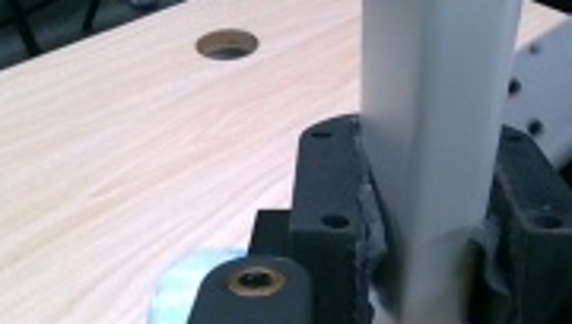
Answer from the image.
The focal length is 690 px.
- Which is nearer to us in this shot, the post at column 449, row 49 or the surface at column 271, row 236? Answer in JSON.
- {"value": "post at column 449, row 49"}
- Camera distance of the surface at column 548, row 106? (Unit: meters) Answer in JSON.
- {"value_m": 0.182}
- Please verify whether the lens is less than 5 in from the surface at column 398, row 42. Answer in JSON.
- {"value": true}
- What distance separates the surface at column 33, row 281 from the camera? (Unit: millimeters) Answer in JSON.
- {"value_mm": 367}
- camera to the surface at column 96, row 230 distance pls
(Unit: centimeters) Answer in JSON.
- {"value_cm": 39.3}
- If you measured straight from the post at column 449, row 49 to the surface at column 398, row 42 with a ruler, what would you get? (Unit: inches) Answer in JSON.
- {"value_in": 0.3}
